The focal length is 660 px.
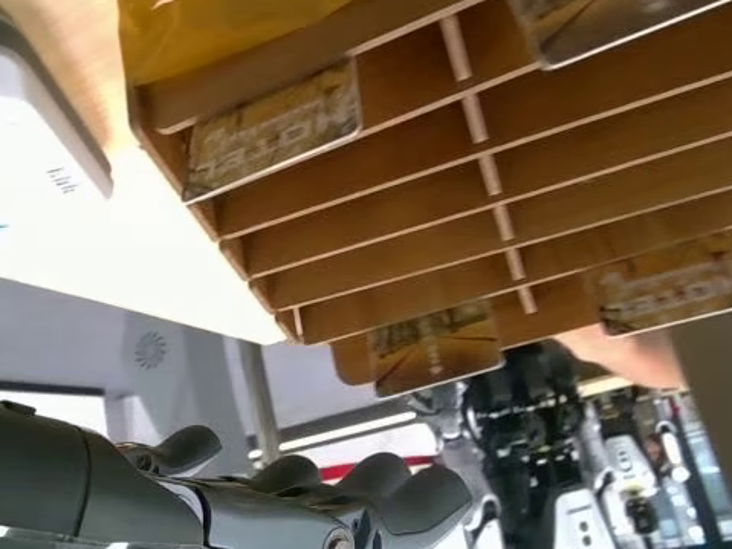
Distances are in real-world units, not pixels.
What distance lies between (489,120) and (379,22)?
0.053 meters

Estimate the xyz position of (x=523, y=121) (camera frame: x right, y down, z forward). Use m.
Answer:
(0.051, -0.050, 0.225)

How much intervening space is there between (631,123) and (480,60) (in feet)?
0.212

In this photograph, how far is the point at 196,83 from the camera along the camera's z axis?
0.687 ft

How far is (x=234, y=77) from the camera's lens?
206 mm

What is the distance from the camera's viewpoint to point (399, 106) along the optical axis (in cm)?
21.1

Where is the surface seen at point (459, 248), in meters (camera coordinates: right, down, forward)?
(0.036, -0.010, 0.268)

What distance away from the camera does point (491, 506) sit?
2029mm

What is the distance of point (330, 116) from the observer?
0.615 ft

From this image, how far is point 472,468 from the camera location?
6.722ft

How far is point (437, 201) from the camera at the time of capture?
0.253 meters

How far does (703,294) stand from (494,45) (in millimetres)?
129

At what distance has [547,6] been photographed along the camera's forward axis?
180 millimetres

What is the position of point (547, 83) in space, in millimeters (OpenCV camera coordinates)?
(59, -62, 226)

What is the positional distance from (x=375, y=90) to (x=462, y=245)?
7.9cm

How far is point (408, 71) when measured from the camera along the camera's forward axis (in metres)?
0.214
